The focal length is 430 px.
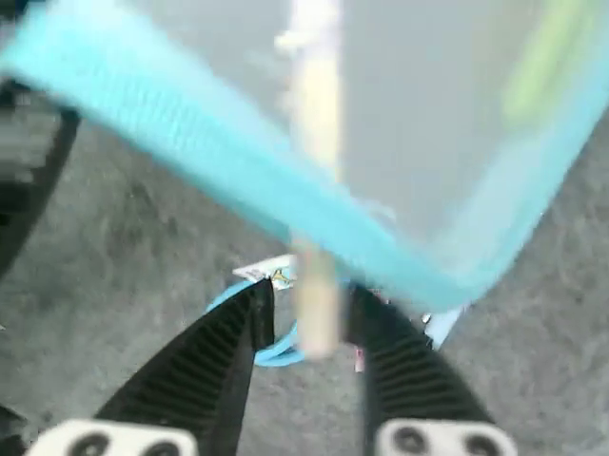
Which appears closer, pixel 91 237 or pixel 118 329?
pixel 91 237

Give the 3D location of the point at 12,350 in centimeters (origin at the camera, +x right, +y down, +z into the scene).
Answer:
(-15.5, 6.3, 22.1)

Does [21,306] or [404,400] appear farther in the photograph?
[21,306]

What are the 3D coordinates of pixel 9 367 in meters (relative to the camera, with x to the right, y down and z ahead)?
(-0.160, 0.073, 0.226)

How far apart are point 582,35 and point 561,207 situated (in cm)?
7.1

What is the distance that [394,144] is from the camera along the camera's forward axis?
180 mm

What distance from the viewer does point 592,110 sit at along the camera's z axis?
0.18m

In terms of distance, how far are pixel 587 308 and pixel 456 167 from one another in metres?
0.10

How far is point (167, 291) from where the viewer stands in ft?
0.68

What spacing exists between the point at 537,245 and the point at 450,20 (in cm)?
10.8

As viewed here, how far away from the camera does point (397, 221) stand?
0.633ft

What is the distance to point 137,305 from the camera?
0.21m

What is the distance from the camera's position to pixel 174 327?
217 mm

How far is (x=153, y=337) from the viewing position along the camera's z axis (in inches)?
8.64

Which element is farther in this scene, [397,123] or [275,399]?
[275,399]

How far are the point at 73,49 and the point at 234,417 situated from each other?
82mm

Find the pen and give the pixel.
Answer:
[314, 142]

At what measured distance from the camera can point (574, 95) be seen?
0.567ft
